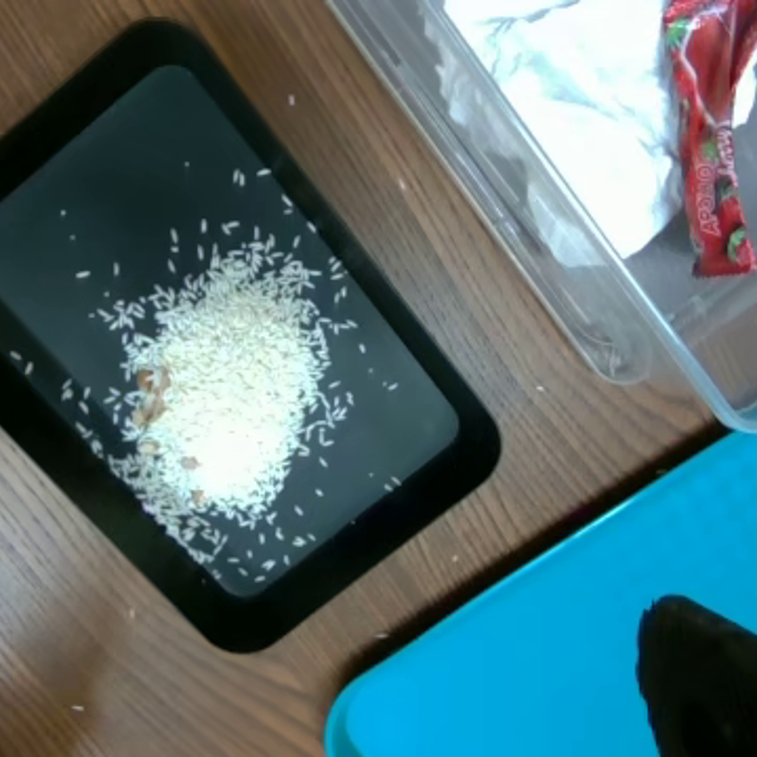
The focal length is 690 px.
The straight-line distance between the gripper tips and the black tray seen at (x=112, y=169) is 30.1 centimeters.
